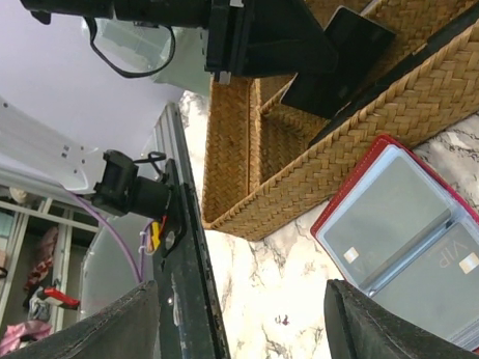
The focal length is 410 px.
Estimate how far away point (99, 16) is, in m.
0.23
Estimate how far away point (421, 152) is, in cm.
29.6
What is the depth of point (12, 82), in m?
0.78
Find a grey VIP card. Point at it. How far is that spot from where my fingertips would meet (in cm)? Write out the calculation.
Where the fingertips would meet: pixel (243, 290), depth: about 14.9 cm
Grey VIP card: pixel (453, 283), depth: about 23.5 cm
Ahead = object depth - fingertip depth = 23.5 - 14.9 = 8.6 cm
Right of the fingertips: about 11.9 cm
Down from the fingertips: about 0.7 cm
Distance = sqrt(ahead^2 + right^2 + down^2) = sqrt(8.6^2 + 11.9^2 + 0.7^2) = 14.7 cm
